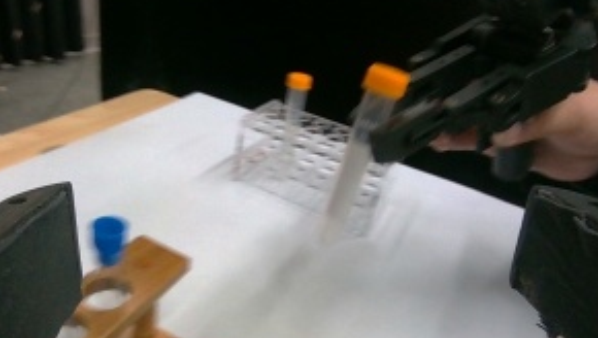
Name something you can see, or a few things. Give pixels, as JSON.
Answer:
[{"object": "clear plastic rack", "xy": [312, 157]}]

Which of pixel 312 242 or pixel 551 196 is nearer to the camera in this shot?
pixel 551 196

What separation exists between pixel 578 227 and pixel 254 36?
1225 millimetres

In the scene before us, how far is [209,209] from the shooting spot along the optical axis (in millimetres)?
431

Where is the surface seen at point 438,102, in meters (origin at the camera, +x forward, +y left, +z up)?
(0.253, -0.074, 0.036)

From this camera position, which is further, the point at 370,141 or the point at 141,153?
the point at 141,153

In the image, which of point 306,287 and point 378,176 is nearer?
point 306,287

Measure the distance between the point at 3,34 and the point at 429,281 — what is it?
2.37m

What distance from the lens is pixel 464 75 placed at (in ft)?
0.96

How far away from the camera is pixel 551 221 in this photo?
8.4 centimetres

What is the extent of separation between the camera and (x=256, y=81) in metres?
1.27

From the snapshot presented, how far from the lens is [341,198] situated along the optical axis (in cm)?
27.0

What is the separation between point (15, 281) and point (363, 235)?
399mm

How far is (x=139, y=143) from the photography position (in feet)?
1.70

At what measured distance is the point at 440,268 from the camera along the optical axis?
0.43 metres

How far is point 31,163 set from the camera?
1.426 ft

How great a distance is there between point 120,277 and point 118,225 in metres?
0.03

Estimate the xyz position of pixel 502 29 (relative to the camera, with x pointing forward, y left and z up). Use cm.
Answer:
(28.5, -12.1, 8.4)
